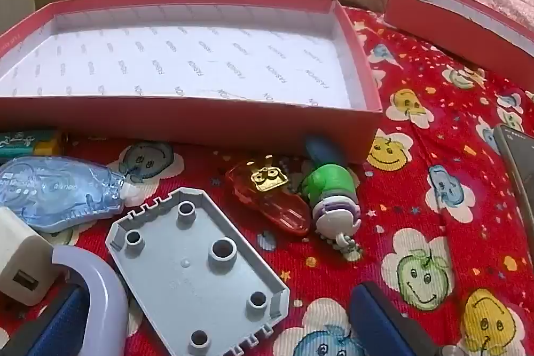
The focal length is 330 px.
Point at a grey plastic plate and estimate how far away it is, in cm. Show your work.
Position in the image: (199, 262)
Opposite edges: (142, 311), (246, 241)
Span in the image = √((246 - 142)² + (311 - 241)²) = 125 px
Physical span ≈ 4.5 cm
Distance from the camera = focal length · physical span / span in the image = 330 · 4.5 / 125 = 11.9 cm
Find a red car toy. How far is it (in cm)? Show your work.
Position in the image: (269, 195)
Opposite edges: (234, 166), (311, 223)
Span in the image = √((311 - 234)² + (223 - 166)²) = 96 px
Physical span ≈ 4.1 cm
Distance from the camera = focal length · physical span / span in the image = 330 · 4.1 / 96 = 14.1 cm
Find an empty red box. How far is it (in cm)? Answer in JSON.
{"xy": [167, 115], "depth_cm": 14.4}
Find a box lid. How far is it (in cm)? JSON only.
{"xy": [483, 43], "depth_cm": 26.2}
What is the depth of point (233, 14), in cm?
25.9
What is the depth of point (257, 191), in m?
0.128
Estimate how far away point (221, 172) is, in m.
0.150
